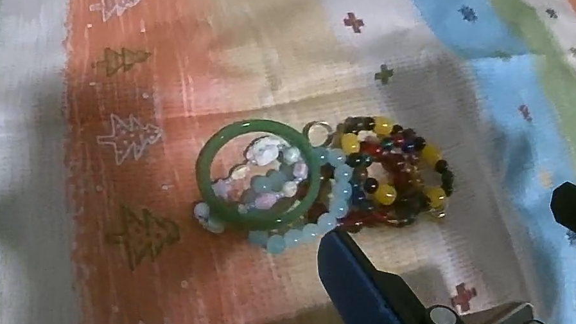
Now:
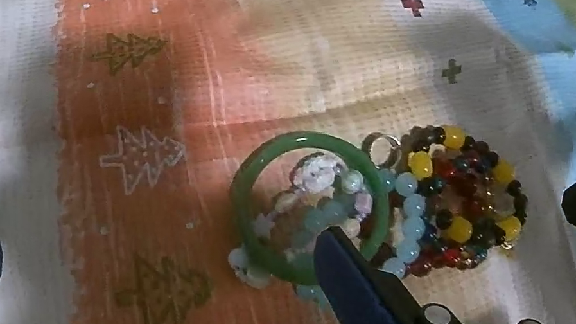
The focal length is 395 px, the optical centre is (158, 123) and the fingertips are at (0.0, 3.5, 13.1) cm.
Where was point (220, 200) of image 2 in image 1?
[189, 170]
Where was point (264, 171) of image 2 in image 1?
[223, 148]
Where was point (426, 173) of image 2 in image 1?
[353, 149]
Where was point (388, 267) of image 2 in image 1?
[322, 221]
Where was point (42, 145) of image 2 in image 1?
[53, 127]
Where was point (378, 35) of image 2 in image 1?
[320, 47]
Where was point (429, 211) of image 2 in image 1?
[357, 178]
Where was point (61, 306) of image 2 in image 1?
[64, 243]
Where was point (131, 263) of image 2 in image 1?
[119, 212]
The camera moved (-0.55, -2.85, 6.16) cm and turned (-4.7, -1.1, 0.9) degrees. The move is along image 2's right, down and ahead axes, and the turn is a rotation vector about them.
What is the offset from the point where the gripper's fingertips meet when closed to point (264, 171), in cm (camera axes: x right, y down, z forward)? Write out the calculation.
In image 1: (223, 148)
Lens distortion: small
With the camera's turn undone = (223, 148) rotated by (4.7, 1.1, -0.9) degrees = (231, 115)
Disparity in y = 115 - 171 = -56 px
Pixels from centre = 115 - 123 = -8 px
Depth = (focal length * move down - pixels from centre * move ahead) / disparity = (395 * (-2.85) - (-8) * 6.16) / (-56) = (-1125.75 - (-49.28)) / (-56) = -1076.47 / (-56) = 19.2 cm
Right of the camera ~ 5.4 cm
Down from the camera ~ 2.4 cm
Offset = (right, down, depth) - fingertips = (5.4, 2.4, 19.2) - (0.0, 3.5, 13.1) = (5.4, -1.1, 6.1) cm
Would the fingertips close on that exact spot? no
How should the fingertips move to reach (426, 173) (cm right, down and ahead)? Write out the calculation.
In image 1: (353, 149)
Lens distortion: too large to triangulate
Estimated depth ~ 15.9 cm
Right of the camera ~ 13.0 cm
Down from the camera ~ 2.4 cm
Offset = (right, down, depth) - fingertips = (13.0, 2.4, 15.9) - (0.0, 3.5, 13.1) = (13.0, -1.1, 2.8) cm
Would the fingertips close on that exact spot? no
